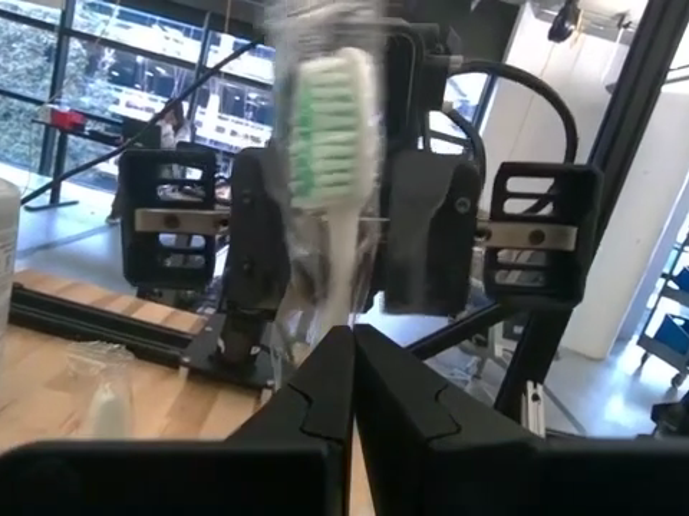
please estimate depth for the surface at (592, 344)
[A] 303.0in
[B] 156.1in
B

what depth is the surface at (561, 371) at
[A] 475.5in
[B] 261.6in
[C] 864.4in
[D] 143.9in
D

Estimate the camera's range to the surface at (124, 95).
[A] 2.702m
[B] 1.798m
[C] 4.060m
C

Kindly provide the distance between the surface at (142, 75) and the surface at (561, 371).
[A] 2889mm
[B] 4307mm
B

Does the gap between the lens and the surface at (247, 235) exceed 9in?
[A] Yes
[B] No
B

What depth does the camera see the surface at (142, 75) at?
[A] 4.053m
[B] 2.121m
A

